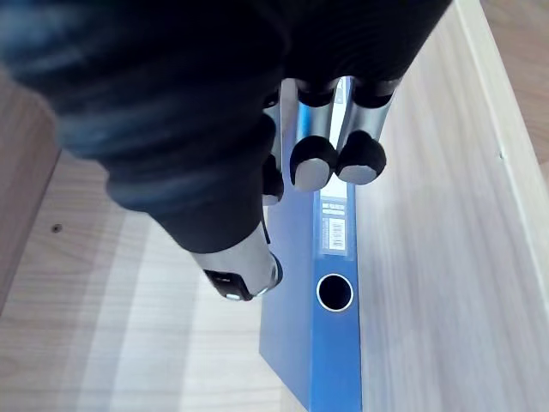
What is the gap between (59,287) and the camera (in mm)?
363

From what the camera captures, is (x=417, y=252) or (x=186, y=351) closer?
(x=417, y=252)

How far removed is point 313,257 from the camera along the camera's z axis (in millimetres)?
198

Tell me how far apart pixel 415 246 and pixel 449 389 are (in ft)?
0.245

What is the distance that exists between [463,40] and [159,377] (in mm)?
455

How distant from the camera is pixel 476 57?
0.424 ft

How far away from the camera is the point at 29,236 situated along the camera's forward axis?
1.178ft

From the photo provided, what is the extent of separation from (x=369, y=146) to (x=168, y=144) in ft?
0.289

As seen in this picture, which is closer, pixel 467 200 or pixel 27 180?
pixel 467 200

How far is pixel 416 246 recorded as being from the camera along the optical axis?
0.156m

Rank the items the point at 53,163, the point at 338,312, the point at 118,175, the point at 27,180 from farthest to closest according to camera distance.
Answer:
the point at 53,163 > the point at 27,180 > the point at 338,312 > the point at 118,175

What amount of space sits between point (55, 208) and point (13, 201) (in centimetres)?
6.9

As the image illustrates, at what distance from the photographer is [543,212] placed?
10.9cm

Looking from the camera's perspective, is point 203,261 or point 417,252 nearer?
point 203,261

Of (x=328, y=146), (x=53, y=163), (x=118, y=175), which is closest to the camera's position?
(x=118, y=175)

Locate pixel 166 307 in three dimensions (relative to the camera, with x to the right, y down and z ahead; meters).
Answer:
(-0.148, 0.135, 0.382)

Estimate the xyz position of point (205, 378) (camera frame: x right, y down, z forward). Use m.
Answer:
(-0.086, 0.226, 0.359)

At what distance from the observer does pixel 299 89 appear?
10.3 centimetres

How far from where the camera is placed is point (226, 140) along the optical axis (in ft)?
0.204

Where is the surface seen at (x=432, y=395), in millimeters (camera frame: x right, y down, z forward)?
(90, 97, 138)

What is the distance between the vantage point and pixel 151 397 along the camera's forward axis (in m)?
0.340

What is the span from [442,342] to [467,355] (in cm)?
1.4

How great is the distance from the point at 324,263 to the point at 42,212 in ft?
1.391
